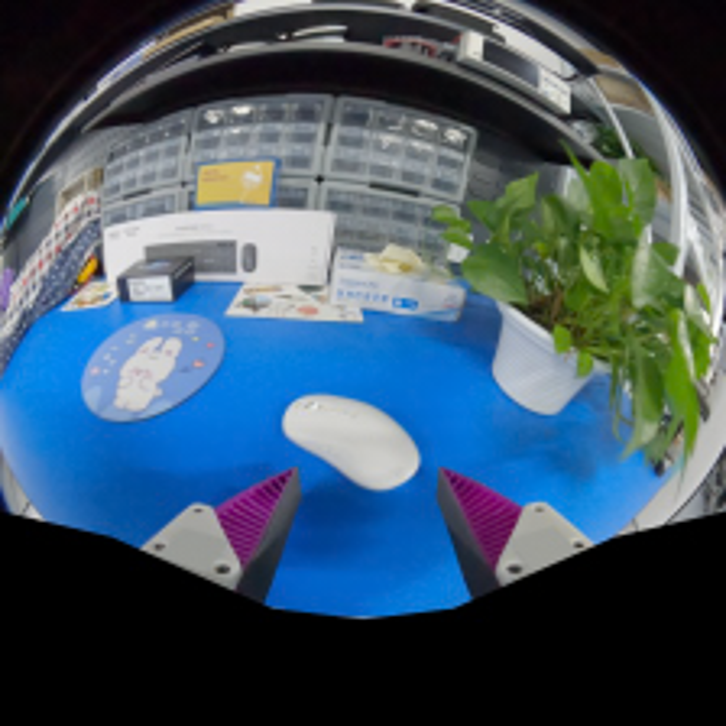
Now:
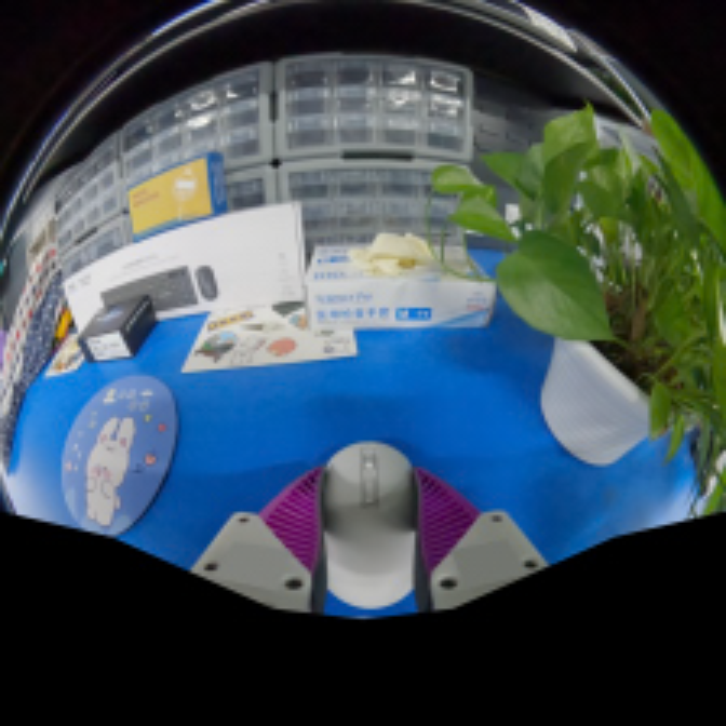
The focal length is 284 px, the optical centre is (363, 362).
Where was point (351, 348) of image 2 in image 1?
[359, 319]
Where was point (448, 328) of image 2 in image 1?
[429, 318]
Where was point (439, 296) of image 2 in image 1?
[424, 293]
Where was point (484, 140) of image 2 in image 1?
[477, 187]
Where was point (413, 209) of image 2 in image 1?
[412, 233]
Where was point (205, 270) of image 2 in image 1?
[250, 247]
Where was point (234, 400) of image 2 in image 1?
[273, 335]
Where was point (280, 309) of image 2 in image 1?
[304, 288]
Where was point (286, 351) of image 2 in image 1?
[311, 313]
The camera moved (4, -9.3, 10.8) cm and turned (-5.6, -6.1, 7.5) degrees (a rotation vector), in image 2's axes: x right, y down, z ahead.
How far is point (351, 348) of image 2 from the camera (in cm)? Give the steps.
Same point in image 1: (359, 319)
Lens distortion: small
Corrected for the turn = (359, 319) rotated by (5.6, 6.1, -7.5) degrees = (382, 289)
Parallax in y = 289 - 348 = -59 px
Pixels from centre = 289 - 362 = -73 px
Depth = (focal length · move down - pixels from centre · move ahead) / parallax = (284 · (-9.3) - (-73) · 10.8) / (-59) = (-2641.2 - (-788.4)) / (-59) = -1852.8 / (-59) = 31.4 cm
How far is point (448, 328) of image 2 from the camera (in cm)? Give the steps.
Same point in image 1: (429, 318)
Lens distortion: small
Corrected for the turn = (429, 318) rotated by (5.6, 6.1, -7.5) degrees = (455, 276)
Parallax in y = 276 - 328 = -52 px
Pixels from centre = 276 - 362 = -86 px
Depth = (focal length · move down - pixels from centre · move ahead) / parallax = (284 · (-9.3) - (-86) · 10.8) / (-52) = (-2641.2 - (-928.8)) / (-52) = -1712.4 / (-52) = 32.9 cm
